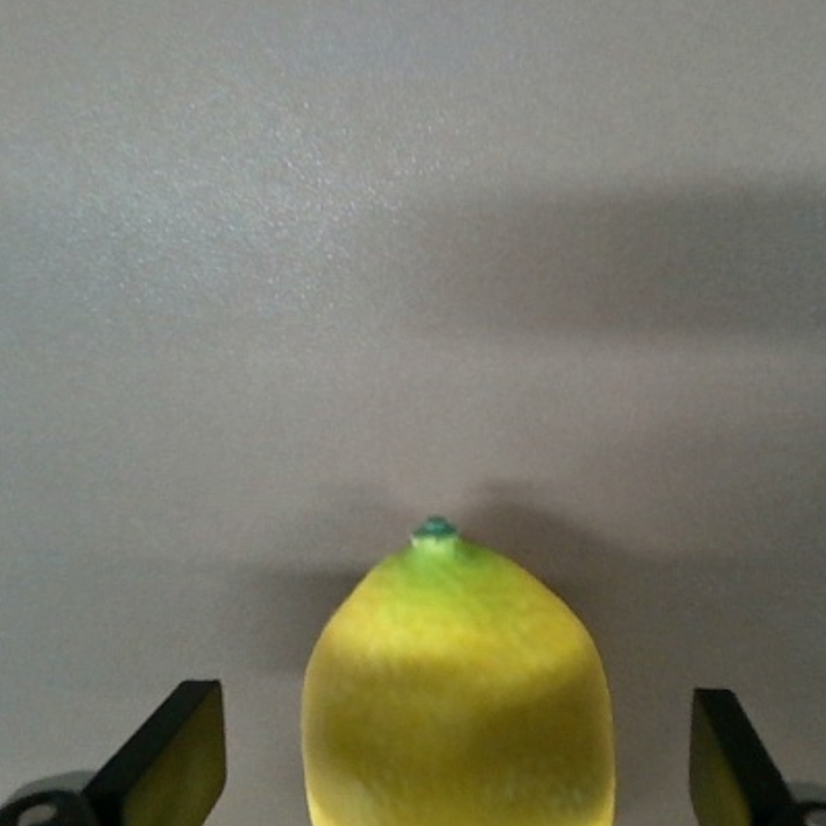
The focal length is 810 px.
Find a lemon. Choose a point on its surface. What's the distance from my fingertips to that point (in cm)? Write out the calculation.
Where the fingertips would meet: at (459, 728), depth ≈ 16.4 cm
Lemon: at (454, 700), depth ≈ 13.2 cm
Forward = object depth − fingertip depth = 13.2 − 16.4 = -3.2 cm
Right of the fingertips ≈ 0.1 cm
Down from the fingertips ≈ -1.7 cm
Distance = √(forward² + right² + down²) = √((-3.2)² + 0.1² + (-1.7)²) = 3.6 cm
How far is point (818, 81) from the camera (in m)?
0.161
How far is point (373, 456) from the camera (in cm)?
18.2
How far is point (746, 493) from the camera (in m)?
0.180
